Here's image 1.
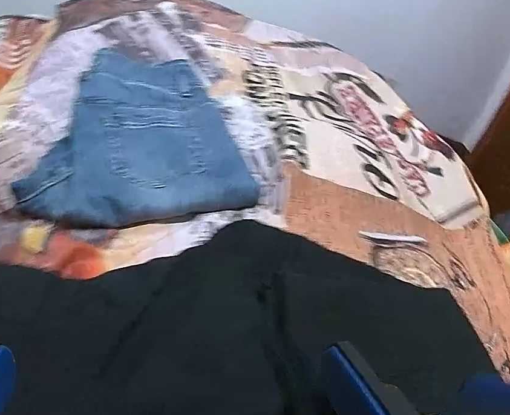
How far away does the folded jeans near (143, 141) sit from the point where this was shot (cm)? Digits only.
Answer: 42.2
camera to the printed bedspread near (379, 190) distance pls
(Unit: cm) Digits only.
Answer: 46.4
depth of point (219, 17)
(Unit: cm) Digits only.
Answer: 69.4
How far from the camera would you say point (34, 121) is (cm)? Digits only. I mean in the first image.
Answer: 41.0
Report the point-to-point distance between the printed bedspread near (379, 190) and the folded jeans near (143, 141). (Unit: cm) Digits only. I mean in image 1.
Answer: 29.9
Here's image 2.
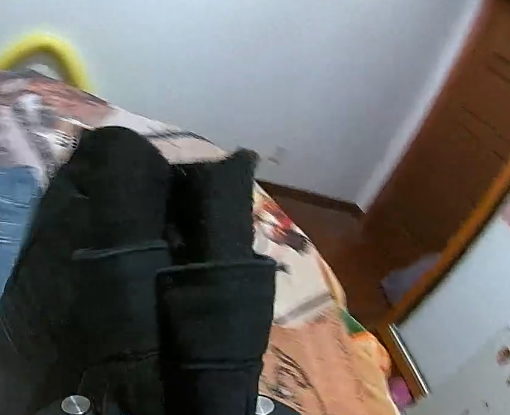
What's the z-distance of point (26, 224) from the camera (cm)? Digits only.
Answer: 44.0
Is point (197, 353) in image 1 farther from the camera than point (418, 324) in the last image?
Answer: No
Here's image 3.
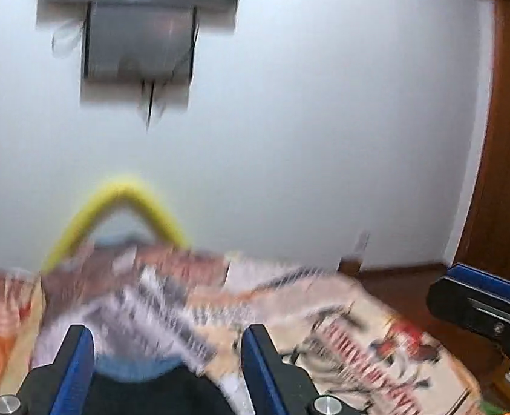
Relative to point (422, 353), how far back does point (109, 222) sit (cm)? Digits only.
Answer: 80.6
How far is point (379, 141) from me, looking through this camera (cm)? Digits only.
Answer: 183.3
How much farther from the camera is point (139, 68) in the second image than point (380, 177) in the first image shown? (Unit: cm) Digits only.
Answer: 96.6
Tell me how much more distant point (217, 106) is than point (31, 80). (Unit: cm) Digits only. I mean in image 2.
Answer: 105.6
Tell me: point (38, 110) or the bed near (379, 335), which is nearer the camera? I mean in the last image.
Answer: bed near (379, 335)
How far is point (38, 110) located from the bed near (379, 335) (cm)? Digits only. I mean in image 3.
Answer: 130.6
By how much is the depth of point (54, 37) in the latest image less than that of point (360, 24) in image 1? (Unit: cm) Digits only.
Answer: 46.5
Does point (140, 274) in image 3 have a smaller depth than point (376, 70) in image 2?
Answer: Yes
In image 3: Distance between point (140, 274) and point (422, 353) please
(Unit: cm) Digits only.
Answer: 56.8
